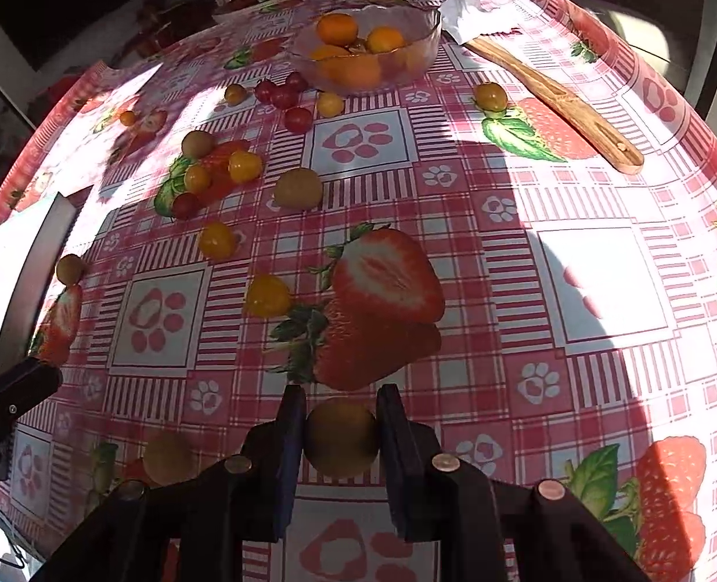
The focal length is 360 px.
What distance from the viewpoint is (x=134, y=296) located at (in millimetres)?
205

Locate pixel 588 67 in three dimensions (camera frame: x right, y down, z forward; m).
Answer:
(0.207, -0.200, 0.220)

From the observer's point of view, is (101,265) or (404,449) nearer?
(404,449)

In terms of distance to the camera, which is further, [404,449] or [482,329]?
[482,329]

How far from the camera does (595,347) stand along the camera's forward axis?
135mm

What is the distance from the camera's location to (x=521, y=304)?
6.03 inches

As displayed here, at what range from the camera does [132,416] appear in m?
0.163

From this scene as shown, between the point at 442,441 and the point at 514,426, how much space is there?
1.21 inches

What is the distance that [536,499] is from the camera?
62mm

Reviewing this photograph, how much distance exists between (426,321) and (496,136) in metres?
0.139

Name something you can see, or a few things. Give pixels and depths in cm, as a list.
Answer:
- yellow-green round fruit (341, 444): 10.2 cm

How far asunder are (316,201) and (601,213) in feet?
0.539

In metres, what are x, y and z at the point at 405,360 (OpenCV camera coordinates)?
(0.020, 0.030, 0.152)

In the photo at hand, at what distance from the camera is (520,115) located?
21.5 cm

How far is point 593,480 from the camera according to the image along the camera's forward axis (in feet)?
0.356

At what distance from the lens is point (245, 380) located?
162 millimetres

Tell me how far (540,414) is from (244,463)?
11.7cm

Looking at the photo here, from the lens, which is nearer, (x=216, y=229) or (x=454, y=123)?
(x=216, y=229)
